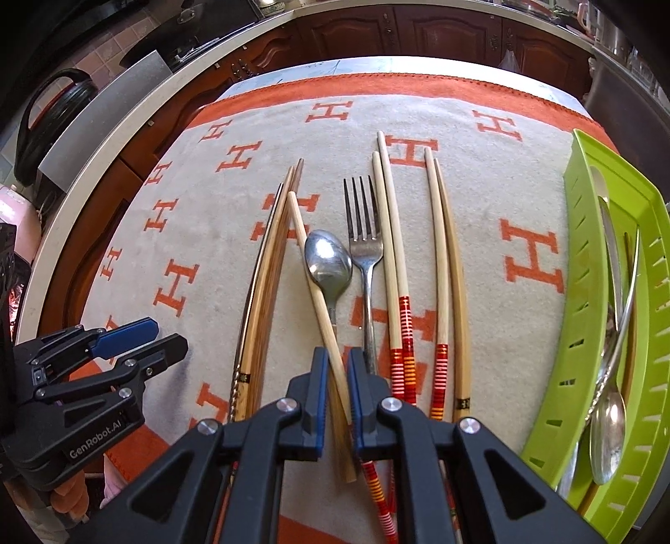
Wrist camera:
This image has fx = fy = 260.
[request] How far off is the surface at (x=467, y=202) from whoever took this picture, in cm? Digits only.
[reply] 15.0
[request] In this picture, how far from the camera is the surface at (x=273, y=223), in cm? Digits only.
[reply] 17.7
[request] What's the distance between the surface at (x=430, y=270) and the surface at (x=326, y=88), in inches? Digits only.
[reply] 11.1
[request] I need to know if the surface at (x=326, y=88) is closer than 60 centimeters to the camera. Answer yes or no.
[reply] Yes.
